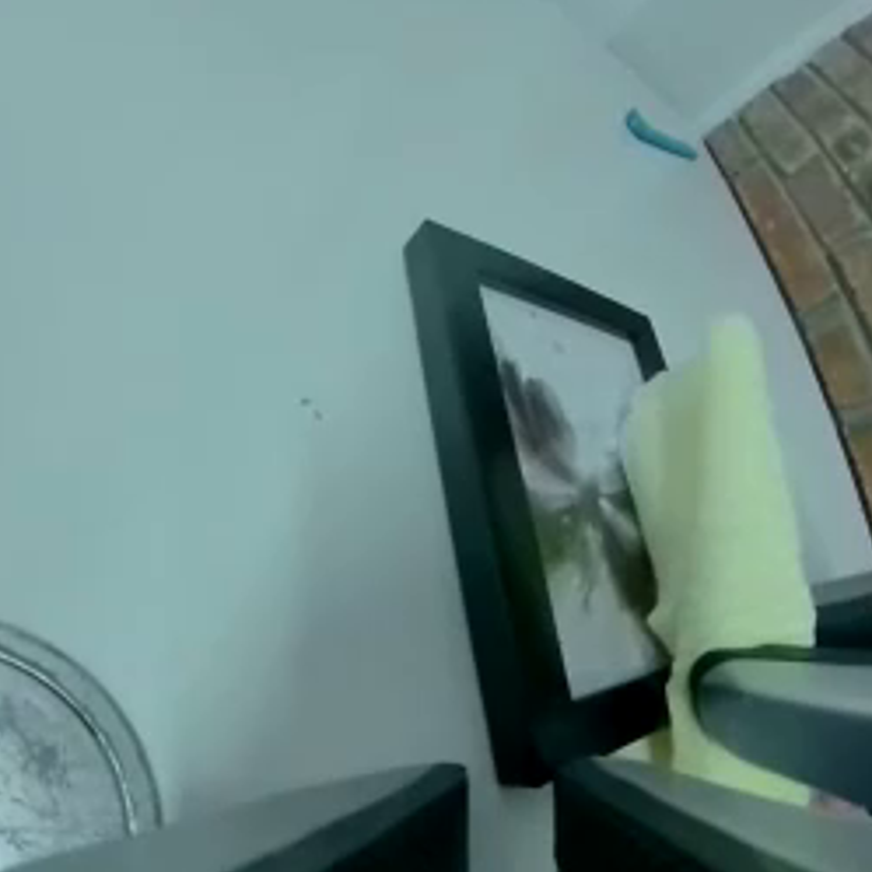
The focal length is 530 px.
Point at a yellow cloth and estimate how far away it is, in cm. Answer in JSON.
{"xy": [705, 474], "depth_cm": 12.4}
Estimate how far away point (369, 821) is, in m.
0.080
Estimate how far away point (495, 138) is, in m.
0.219
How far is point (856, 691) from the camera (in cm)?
9.7
